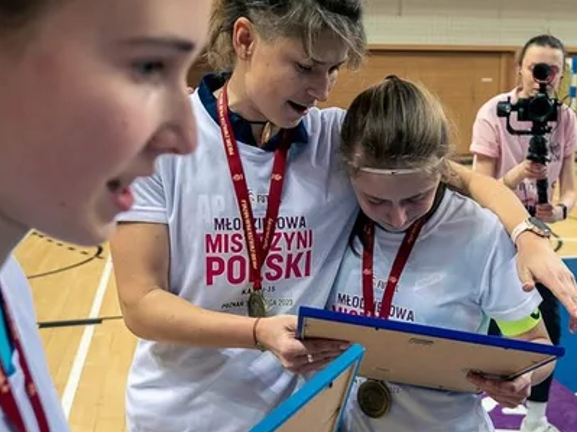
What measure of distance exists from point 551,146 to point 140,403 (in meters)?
2.93

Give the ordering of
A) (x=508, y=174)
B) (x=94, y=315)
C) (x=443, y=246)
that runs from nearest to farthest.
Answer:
(x=443, y=246) → (x=508, y=174) → (x=94, y=315)

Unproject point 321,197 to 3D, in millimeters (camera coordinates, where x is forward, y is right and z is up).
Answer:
(1832, 80, 39)

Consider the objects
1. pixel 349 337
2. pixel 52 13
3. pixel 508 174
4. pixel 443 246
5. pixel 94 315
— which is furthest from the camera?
pixel 94 315

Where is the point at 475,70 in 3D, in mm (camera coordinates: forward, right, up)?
(15774, 3694, 2840)

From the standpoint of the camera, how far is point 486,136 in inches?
163

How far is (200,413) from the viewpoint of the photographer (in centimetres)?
176

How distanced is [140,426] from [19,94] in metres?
1.26

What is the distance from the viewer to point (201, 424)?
5.76 feet

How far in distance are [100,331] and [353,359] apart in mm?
4890

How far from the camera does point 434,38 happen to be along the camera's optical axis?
51.3ft

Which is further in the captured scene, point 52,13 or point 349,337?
point 349,337

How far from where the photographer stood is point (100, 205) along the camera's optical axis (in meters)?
0.77

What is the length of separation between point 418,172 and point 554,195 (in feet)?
8.34

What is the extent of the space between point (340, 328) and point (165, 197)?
480 mm

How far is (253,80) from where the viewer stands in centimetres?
170

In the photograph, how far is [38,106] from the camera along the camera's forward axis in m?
0.70

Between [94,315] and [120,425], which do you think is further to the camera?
[94,315]

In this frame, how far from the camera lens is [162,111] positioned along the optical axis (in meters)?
0.76

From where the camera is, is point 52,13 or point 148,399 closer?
point 52,13

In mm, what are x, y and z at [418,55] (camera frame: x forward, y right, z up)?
(15632, 2551, 3066)

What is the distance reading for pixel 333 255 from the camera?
1.90 meters

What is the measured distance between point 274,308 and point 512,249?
59 centimetres
